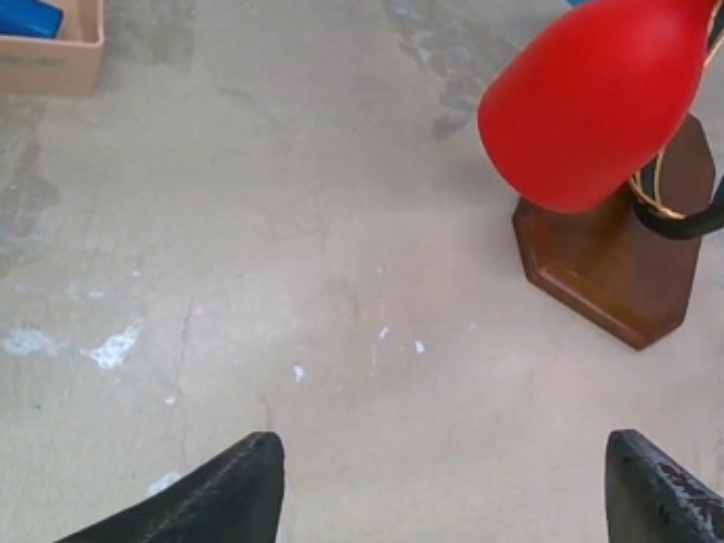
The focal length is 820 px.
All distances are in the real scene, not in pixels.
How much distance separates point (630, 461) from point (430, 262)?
1.182 ft

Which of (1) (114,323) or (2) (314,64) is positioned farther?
(2) (314,64)

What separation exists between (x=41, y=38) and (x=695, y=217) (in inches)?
13.08

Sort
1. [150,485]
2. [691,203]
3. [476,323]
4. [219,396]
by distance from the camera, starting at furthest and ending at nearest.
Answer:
[691,203], [476,323], [219,396], [150,485]

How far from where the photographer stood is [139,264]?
41.5cm

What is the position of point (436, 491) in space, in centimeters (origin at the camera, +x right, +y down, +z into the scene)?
(3.9, 11.5, 42.4)

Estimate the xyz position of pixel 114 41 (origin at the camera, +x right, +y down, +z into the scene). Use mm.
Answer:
(-127, -120, 459)

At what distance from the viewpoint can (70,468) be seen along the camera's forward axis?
36.8cm

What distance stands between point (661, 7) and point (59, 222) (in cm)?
28.8

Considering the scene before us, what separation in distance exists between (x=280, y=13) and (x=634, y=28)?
247 mm

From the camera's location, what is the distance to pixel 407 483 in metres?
0.420

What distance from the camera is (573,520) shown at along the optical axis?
0.446m

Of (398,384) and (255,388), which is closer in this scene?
(255,388)

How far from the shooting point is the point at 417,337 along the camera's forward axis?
456 millimetres

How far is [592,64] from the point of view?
1.103 ft

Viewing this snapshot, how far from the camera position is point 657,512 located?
10.1 centimetres

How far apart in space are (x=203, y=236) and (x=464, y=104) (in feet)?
0.665

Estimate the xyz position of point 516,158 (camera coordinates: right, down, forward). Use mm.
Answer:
(73, -52, 380)

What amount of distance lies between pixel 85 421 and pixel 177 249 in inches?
3.77

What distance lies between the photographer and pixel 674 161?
578 millimetres

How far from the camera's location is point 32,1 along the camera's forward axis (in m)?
0.419

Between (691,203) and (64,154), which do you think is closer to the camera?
(64,154)

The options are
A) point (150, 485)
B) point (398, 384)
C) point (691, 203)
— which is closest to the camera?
point (150, 485)
